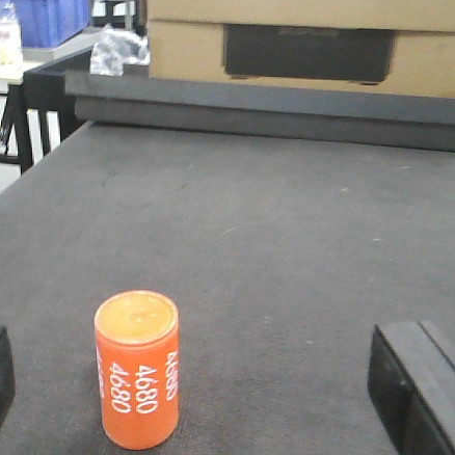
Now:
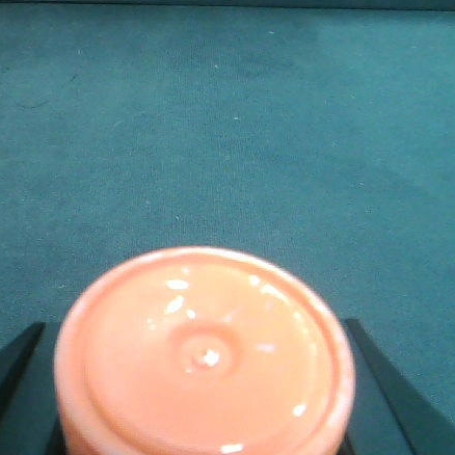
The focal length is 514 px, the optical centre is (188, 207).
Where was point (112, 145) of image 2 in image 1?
[222, 251]
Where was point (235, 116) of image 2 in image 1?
[374, 238]
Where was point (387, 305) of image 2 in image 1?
out of view
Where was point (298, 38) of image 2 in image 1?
[440, 175]
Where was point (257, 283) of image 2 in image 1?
moved
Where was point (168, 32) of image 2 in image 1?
[287, 158]
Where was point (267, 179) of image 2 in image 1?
[430, 309]
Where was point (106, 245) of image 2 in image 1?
[209, 361]
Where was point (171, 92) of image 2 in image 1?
[293, 208]
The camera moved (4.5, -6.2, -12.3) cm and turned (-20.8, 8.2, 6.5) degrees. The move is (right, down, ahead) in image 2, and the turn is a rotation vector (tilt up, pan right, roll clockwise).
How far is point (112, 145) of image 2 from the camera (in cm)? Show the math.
Same point in image 1: (222, 251)
Lens distortion: small
With the camera's turn undone = (222, 251) rotated by (20.8, -8.2, -6.5) degrees = (141, 61)
Disparity in y = 61 - 145 = -84 px
Pixels from centre = 61 - 207 = -146 px
Depth = (focal length × move down - pixels from centre × move ahead) / disparity = (514 × (-6.2) - (-146) × (-12.3)) / (-84) = (-3186.8 - 1795.8) / (-84) = -4982.6 / (-84) = 59.3 cm
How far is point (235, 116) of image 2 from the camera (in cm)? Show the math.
Same point in image 1: (374, 238)
Lens distortion: small
With the camera's turn undone = (374, 238) rotated by (20.8, -8.2, -6.5) degrees = (293, 31)
Disparity in y = 31 - 116 = -85 px
Pixels from centre = 31 - 207 = -176 px
Depth = (focal length × move down - pixels from centre × move ahead) / disparity = (514 × (-6.2) - (-176) × (-12.3)) / (-85) = (-3186.8 - 2164.8) / (-85) = -5351.6 / (-85) = 63.0 cm
